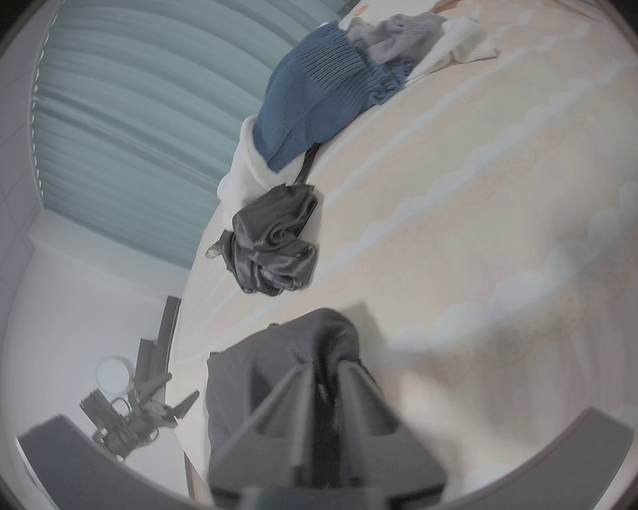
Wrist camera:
### From the camera, how far is the spot at (181,215)? Use m. Answer in JSON.
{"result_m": 1.75}

### From the camera, how far is the spot at (301,135)? Use m. Answer in JSON.
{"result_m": 0.23}

### From the camera, how far is the spot at (153,198)? Use m. Answer in JSON.
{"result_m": 1.51}

### From the camera, how far is the spot at (159,276)? Use m. Answer in JSON.
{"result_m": 2.14}

